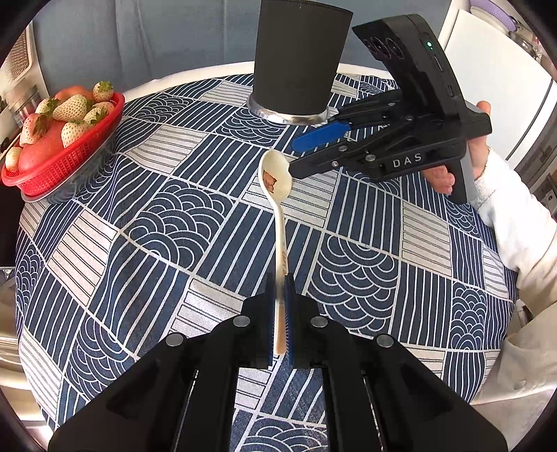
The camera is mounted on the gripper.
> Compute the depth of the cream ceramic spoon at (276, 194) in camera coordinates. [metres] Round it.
0.17 metres, roughly.
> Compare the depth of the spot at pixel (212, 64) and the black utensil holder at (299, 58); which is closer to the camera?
The black utensil holder at (299, 58) is closer.
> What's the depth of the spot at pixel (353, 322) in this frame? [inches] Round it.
About 5 inches.
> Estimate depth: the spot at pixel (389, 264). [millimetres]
About 160 millimetres from the camera.
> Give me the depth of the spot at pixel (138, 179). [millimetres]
Somewhere near 174 millimetres.
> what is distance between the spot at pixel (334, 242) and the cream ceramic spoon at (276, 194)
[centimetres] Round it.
About 6 centimetres.
